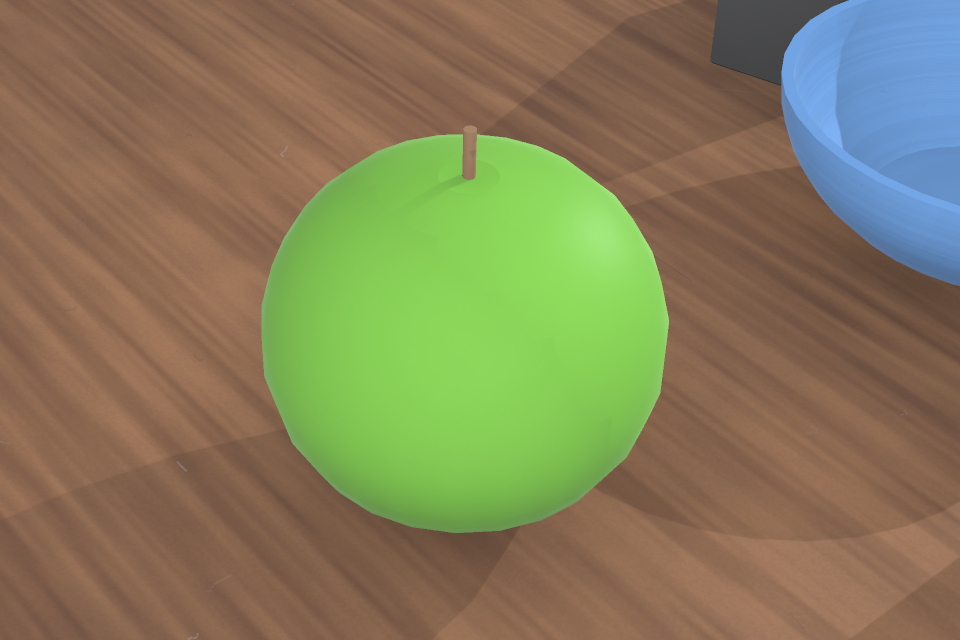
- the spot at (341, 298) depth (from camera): 12 inches
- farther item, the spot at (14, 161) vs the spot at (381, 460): the spot at (14, 161)
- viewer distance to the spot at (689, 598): 13 inches
